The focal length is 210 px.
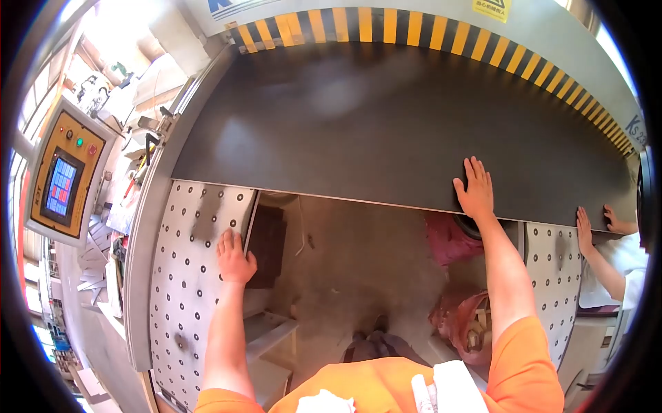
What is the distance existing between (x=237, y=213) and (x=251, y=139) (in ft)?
0.788

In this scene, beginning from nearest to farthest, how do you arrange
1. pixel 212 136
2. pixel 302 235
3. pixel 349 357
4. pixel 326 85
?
pixel 349 357, pixel 212 136, pixel 326 85, pixel 302 235

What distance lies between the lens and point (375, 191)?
551 mm

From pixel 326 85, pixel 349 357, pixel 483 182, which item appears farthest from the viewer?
pixel 326 85

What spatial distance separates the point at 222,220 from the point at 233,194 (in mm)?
84

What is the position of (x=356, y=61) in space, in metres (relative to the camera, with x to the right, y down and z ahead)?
(0.102, -0.586, 0.750)

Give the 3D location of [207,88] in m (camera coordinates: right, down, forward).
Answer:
(-0.572, -0.511, 0.743)

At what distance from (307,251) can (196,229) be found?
95.5 centimetres

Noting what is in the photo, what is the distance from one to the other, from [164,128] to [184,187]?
0.805ft

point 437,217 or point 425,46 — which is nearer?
point 425,46

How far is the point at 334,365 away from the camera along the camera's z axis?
0.324 m

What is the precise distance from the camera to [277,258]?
1481mm

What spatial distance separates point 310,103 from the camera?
27.62 inches

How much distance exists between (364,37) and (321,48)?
19.6 cm

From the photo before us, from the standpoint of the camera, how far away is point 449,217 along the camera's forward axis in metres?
1.036

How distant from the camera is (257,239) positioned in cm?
149.0

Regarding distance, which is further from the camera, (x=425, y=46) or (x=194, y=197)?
(x=425, y=46)

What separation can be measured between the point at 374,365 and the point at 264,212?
139.6cm

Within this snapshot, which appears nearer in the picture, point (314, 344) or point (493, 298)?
point (493, 298)

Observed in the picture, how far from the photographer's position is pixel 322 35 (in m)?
0.729

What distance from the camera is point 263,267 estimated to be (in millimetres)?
1480

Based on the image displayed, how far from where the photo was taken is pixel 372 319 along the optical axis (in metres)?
1.250

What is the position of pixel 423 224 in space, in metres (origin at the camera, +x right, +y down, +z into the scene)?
(0.595, 0.159, 1.289)
